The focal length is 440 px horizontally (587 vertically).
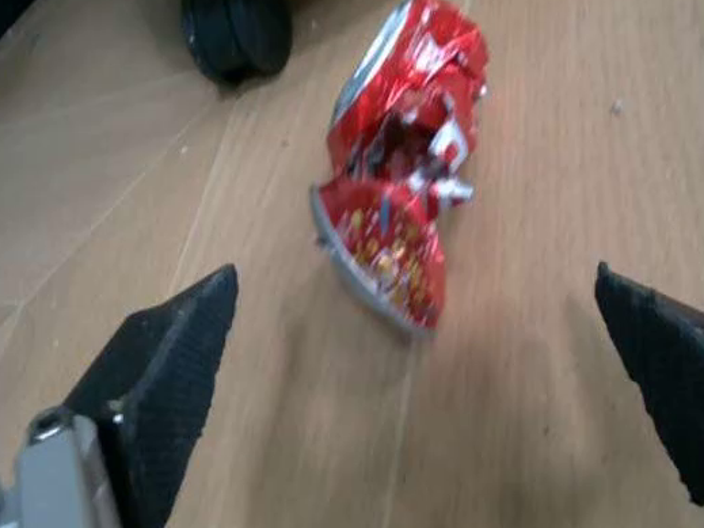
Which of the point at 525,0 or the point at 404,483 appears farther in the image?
the point at 525,0

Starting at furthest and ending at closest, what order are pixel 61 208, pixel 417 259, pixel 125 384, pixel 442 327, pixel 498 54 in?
pixel 61 208
pixel 498 54
pixel 442 327
pixel 417 259
pixel 125 384

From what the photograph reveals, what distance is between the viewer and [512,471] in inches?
5.54

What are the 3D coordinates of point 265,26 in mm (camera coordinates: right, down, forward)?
(-51, -106, 265)

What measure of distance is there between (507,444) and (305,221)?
12.5 centimetres

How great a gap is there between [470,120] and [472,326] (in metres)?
0.062

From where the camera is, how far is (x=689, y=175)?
0.493ft

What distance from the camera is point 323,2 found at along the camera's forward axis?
29.1 centimetres

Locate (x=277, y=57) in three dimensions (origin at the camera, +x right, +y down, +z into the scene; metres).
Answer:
(-0.046, -0.096, 0.275)

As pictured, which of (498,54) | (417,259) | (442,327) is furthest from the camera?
(498,54)

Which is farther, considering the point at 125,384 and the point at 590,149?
the point at 590,149

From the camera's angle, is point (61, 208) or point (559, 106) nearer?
point (559, 106)

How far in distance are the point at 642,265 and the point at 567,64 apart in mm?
80

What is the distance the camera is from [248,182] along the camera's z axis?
25.4 cm

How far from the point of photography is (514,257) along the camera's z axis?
0.167 m

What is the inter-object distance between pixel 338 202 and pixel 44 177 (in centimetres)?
35.7

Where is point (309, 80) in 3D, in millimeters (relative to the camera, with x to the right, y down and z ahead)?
(-25, -82, 265)

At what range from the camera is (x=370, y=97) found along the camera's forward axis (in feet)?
0.559

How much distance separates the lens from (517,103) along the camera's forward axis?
194mm

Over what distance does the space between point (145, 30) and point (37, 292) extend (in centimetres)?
19.7

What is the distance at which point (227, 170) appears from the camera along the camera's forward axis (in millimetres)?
267

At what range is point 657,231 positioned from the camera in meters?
0.148

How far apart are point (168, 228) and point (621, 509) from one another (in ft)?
0.824
